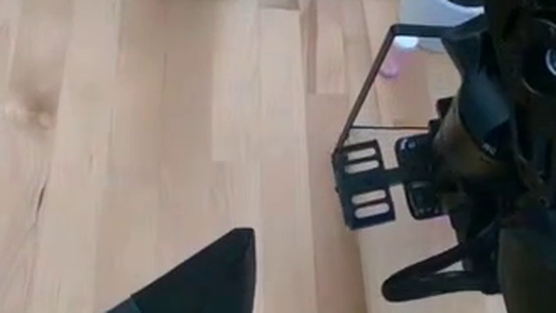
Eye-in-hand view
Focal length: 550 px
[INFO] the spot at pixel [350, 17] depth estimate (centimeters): 63.1
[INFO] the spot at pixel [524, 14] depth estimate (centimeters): 19.8
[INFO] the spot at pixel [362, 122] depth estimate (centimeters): 57.3
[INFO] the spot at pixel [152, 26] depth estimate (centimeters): 58.4
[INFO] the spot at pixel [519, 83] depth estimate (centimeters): 20.6
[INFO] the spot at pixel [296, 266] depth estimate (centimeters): 49.6
